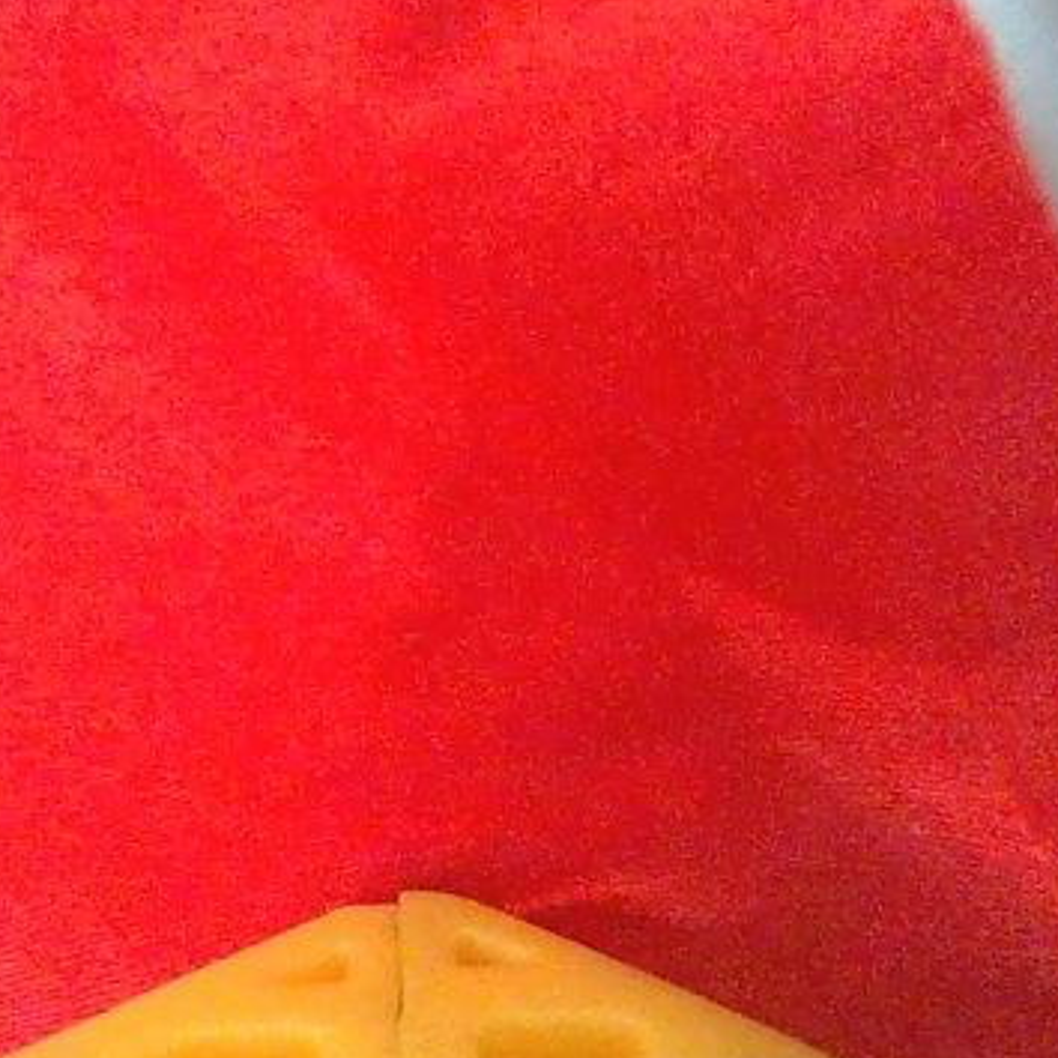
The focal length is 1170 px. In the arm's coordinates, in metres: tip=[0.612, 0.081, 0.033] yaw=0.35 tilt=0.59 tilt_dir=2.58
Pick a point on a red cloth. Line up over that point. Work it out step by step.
Red cloth: pixel (207, 375)
Where the gripper would land: (430, 932)
Gap right in the image ≈ -0.020 m
Gap up in the image ≈ 0.049 m
Image right, in the arm's axes = (cos(yaw), sin(yaw)) = (cos(0.35), sin(0.35)) = (0.939, 0.343)
Image up, in the arm's axes = (-sin(yaw), cos(yaw)) = (-0.343, 0.939)
Move = gap right × image right + gap up × image up = -0.020 × (0.939, 0.343) + 0.049 × (-0.343, 0.939) = (-0.036, 0.039) m
Goal = tip + move = (0.612, 0.081) + (-0.036, 0.039) = (0.576, 0.120) m
Length of the move = √((-0.036)² + 0.039²) = 0.053 m
Lined up before moving (within 0.02 m)? 0.053 ≥ 0.02, so no
